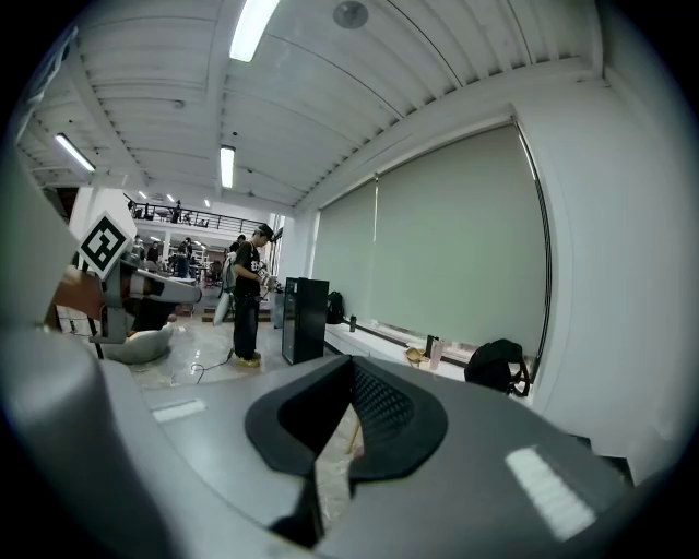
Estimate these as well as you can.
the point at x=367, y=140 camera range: 179.1 cm.
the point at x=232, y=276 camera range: 147.4 cm.
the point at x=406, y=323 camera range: 158.0 cm.
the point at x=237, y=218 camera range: 518.6 cm.
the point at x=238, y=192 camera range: 309.9 cm.
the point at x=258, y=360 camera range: 165.4 cm.
